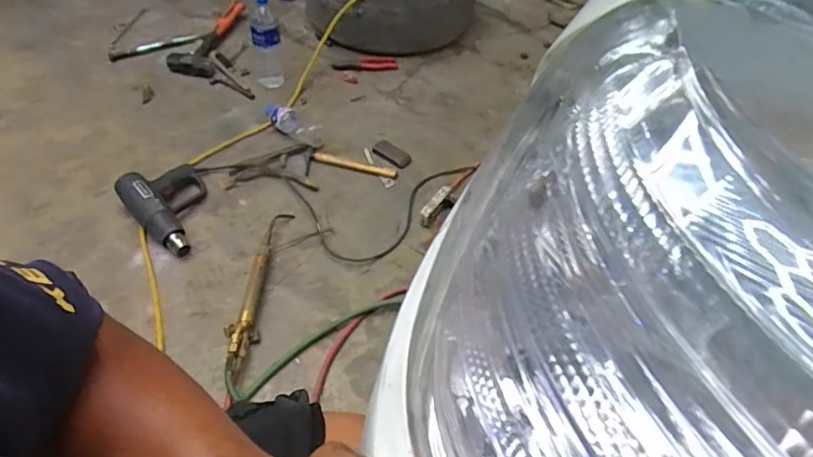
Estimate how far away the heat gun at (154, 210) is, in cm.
115.0
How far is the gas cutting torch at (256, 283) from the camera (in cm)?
104.4
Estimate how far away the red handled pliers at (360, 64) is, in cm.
161.8
